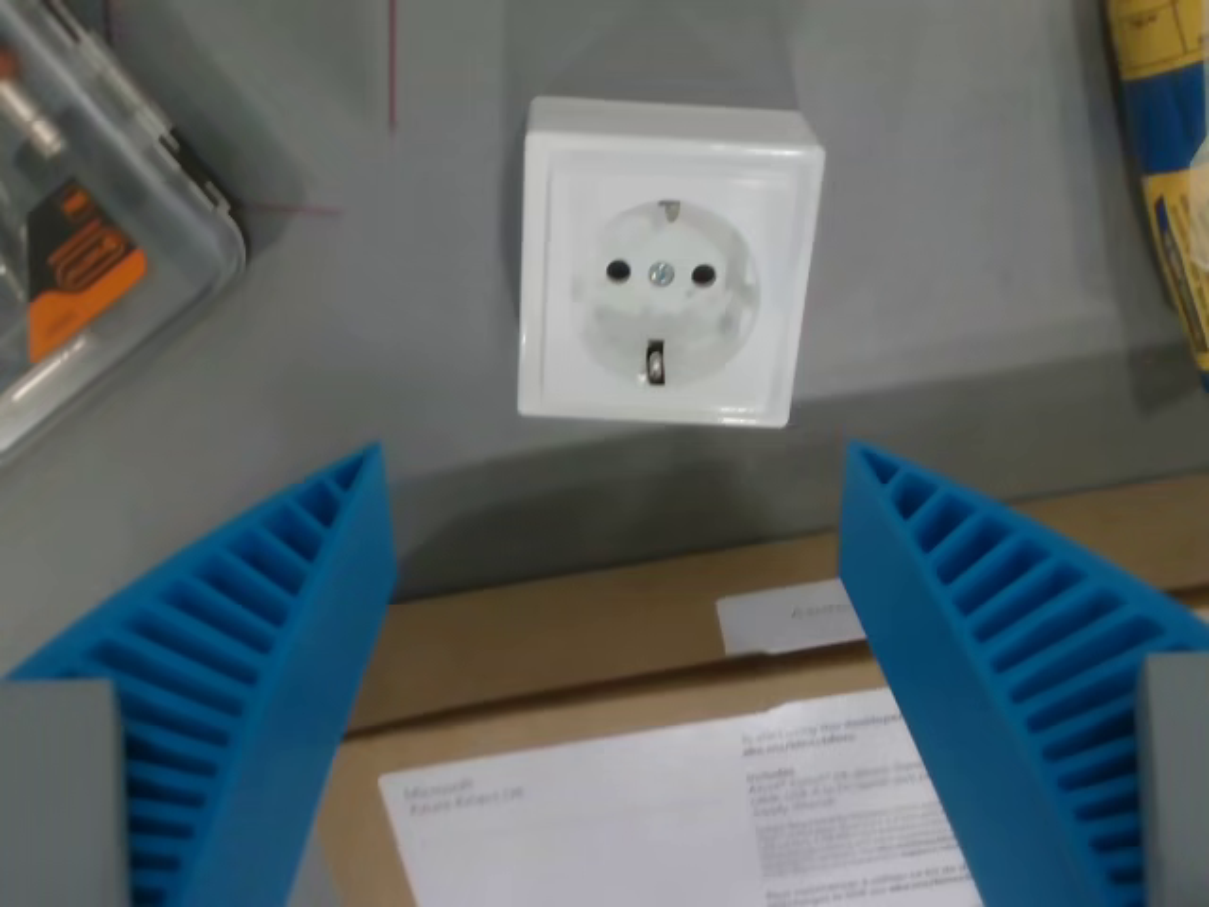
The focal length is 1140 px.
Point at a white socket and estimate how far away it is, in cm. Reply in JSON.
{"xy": [669, 216], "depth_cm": 23.6}
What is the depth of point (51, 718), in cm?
9.0
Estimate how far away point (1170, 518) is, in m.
0.292
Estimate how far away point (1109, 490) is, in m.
0.311
